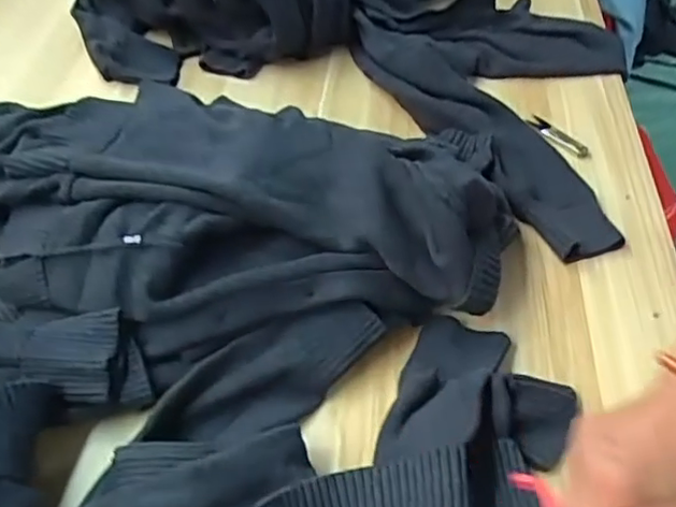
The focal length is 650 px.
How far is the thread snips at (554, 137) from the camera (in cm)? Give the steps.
Endpoints: (528, 119), (589, 157)
Actual size ~ 8.9 cm
Apparent size = sqrt((589 - 528)**2 + (157 - 119)**2) = 72 px
Distance from the camera = focal length * actual size / apparent size = 650 * 8.9 / 72 = 80.3 cm
